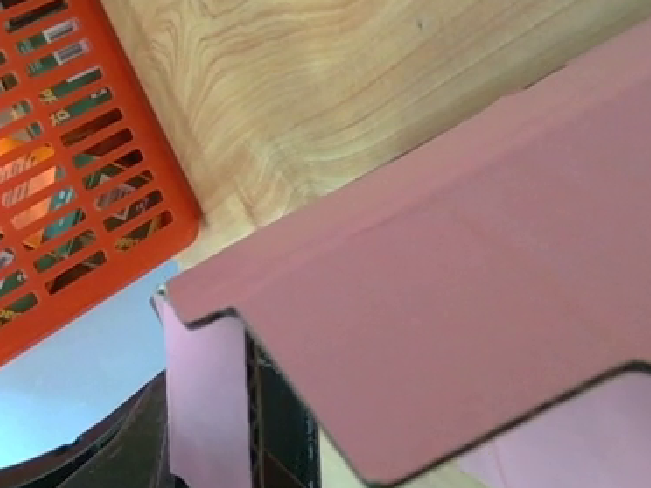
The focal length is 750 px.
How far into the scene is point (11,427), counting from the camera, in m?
Approximately 0.682 m.
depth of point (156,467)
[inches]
3.6 in.
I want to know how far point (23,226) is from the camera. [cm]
About 43.6 cm.
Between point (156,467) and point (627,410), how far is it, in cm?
12.5 cm or so.
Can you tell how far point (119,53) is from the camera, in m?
Estimated at 0.469 m.
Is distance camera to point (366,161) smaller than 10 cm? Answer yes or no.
no
